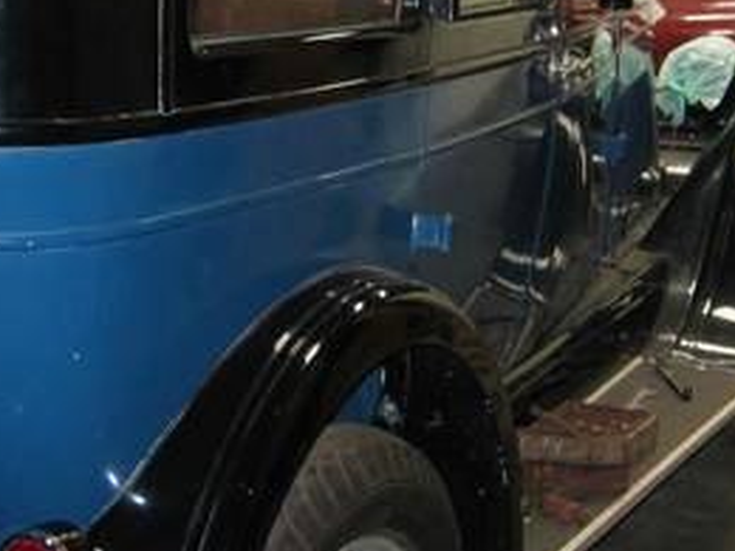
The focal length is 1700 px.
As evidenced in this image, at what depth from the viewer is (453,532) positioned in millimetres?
2709

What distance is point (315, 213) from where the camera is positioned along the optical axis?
2.53 meters

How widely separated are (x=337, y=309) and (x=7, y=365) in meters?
0.54

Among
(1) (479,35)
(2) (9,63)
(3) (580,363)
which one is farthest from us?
(3) (580,363)

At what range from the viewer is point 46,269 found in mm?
2056

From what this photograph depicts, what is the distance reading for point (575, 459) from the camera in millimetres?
3467

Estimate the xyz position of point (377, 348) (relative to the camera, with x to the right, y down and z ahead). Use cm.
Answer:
(1, 10, 245)

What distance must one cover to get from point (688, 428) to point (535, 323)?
49 centimetres

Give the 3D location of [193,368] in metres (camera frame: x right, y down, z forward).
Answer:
(-0.24, 0.13, 2.31)

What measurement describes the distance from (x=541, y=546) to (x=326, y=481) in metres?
0.88

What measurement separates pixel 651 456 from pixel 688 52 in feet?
6.51

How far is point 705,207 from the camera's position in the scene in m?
4.55

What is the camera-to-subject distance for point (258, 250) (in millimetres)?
2400

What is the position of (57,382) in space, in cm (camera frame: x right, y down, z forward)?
(-38, 13, 211)

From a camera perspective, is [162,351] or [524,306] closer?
[162,351]

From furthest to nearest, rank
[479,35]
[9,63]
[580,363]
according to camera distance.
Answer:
1. [580,363]
2. [479,35]
3. [9,63]

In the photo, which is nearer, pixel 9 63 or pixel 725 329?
pixel 9 63

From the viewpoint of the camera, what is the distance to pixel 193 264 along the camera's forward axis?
2.26m

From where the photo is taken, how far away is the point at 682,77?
17.2ft

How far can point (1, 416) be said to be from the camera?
2112 millimetres

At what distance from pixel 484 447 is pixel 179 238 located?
814mm

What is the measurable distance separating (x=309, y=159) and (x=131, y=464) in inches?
21.3
